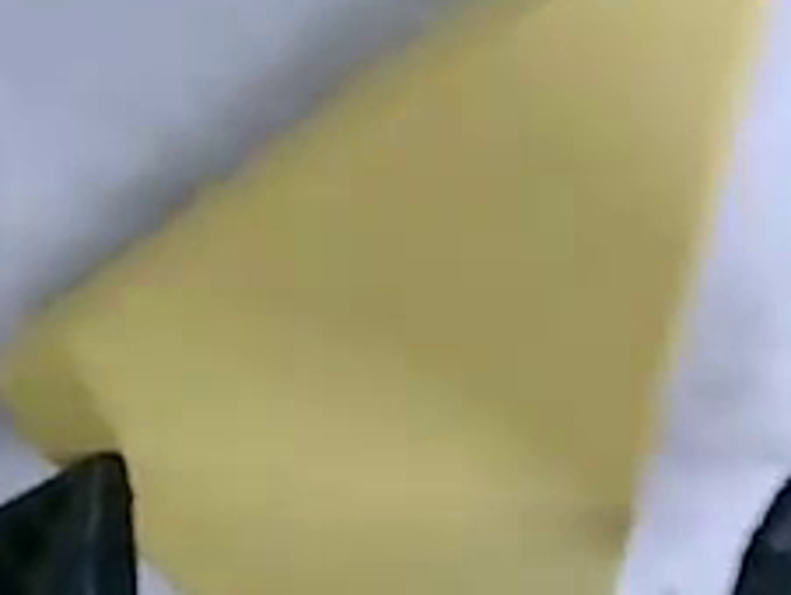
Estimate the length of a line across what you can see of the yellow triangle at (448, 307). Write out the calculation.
True span ≈ 4.2 cm
Endpoints: (158, 229), (675, 369)
Apparent span = √((675 − 158)² + (369 − 229)²) = 536 px
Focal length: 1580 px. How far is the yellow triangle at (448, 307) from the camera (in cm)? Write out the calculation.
Distance = focal length × true span / apparent span = 1580 × 4.2 / 536 = 12.4 cm
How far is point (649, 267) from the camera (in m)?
0.120
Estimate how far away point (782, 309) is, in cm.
12.3
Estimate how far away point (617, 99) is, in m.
0.115
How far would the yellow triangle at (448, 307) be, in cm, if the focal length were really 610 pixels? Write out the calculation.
Distance = focal length × true span / apparent span = 610 × 4.2 / 536 = 4.8 cm
